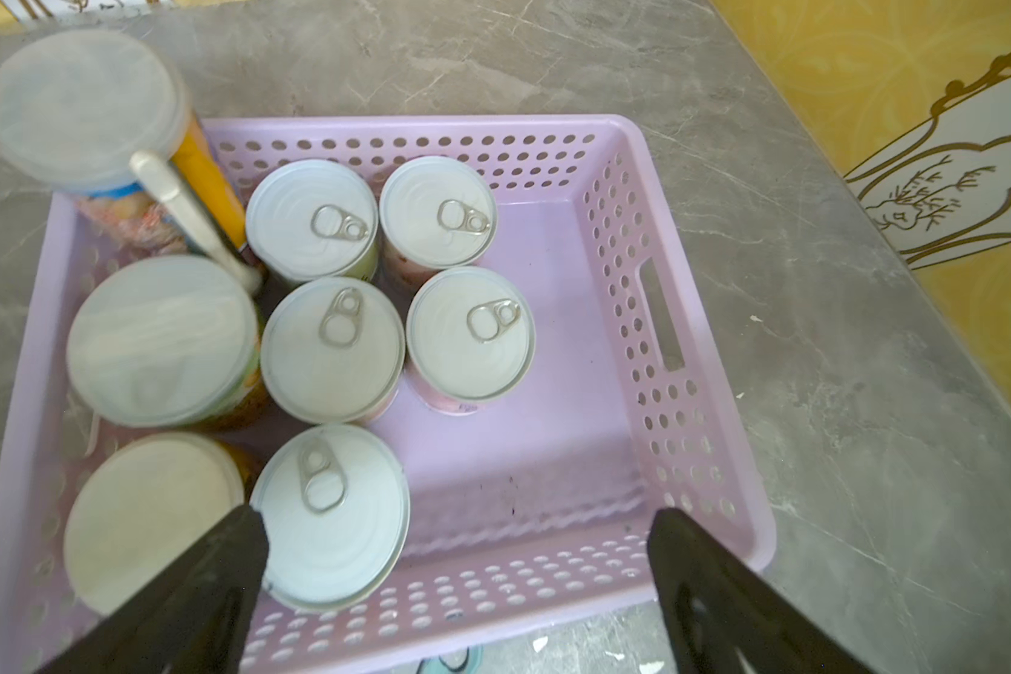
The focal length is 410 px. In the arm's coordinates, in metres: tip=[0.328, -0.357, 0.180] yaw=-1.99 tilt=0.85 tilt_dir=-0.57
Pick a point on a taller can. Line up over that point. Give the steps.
Taller can: at (83, 109)
Where the gripper would land: (413, 496)
Gap right in the image ≈ -0.133 m
Gap up in the image ≈ 0.128 m
Image right, in the arm's axes = (cos(yaw), sin(yaw)) = (cos(-1.99), sin(-1.99)) = (-0.407, -0.913)
Image up, in the arm's axes = (-sin(yaw), cos(yaw)) = (0.913, -0.407)
Move = gap right · image right + gap up · image up = -0.133 · (-0.407, -0.913) + 0.128 · (0.913, -0.407) = (0.171, 0.069) m
Target = tip + move = (0.328, -0.357) + (0.171, 0.069) = (0.499, -0.288) m
Distance to move = √(0.171² + 0.069²) = 0.184 m
Lined up to begin with (within 0.02 m)? 0.184 ≥ 0.02, so no
